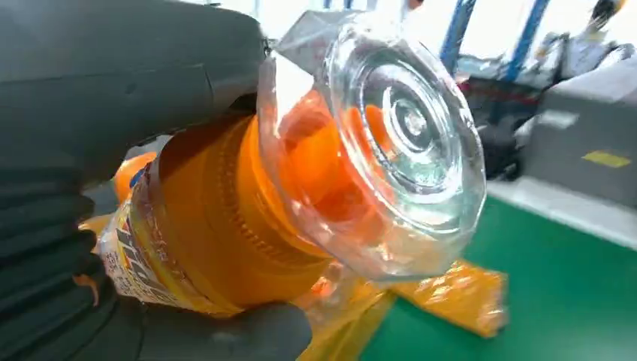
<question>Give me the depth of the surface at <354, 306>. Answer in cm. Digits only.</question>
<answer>33.6</answer>
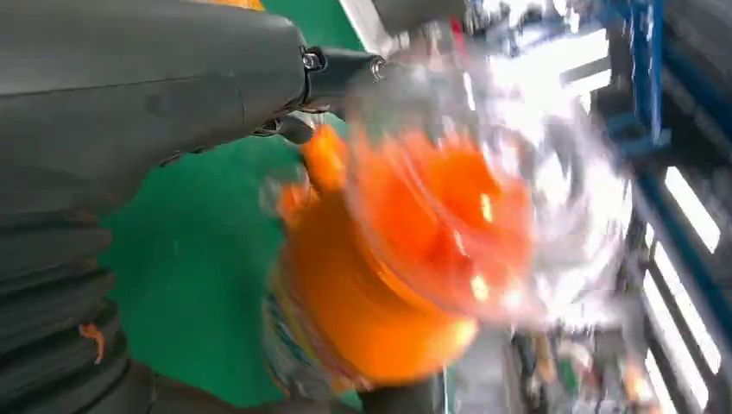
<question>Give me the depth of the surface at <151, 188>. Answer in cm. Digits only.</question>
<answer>28.3</answer>
